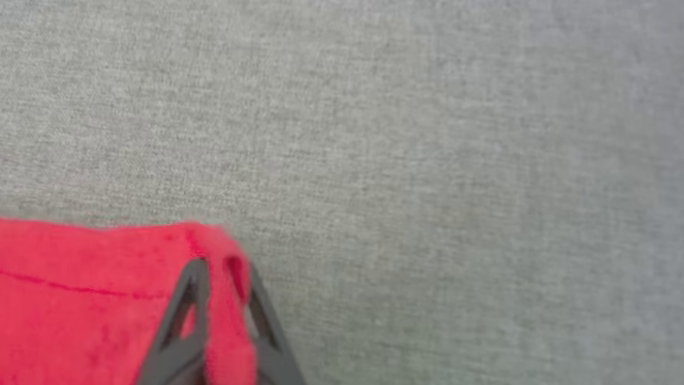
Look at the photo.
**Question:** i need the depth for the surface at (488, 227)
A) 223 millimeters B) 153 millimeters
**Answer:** B)

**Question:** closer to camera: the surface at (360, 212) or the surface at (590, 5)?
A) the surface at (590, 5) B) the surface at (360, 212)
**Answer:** B)

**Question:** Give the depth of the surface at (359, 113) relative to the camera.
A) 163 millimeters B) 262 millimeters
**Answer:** A)

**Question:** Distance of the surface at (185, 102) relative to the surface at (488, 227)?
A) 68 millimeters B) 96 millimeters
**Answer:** B)

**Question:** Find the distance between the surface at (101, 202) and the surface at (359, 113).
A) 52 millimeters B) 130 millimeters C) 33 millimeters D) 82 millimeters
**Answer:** D)

